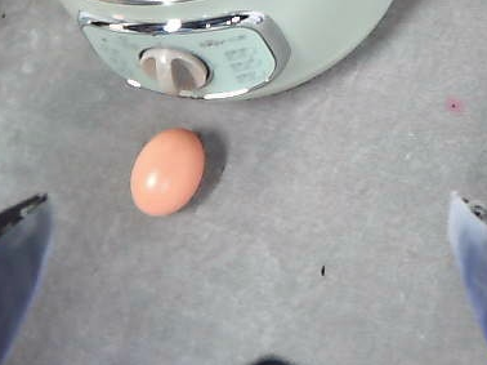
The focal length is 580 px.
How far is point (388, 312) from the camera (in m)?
0.327
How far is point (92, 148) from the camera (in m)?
0.420
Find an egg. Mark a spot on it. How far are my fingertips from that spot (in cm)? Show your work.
Where the fingertips would meet: pixel (263, 211), depth ≈ 13.4 cm
Egg: pixel (166, 174), depth ≈ 35.9 cm
Forward = object depth - fingertip depth = 35.9 - 13.4 = 22.5 cm
Right of the fingertips ≈ -6.0 cm
Down from the fingertips ≈ 2.1 cm
Total distance = sqrt(forward^2 + right^2 + down^2) = sqrt(22.5^2 + (-6.0)^2 + 2.1^2) = 23.4 cm
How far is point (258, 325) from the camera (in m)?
0.341
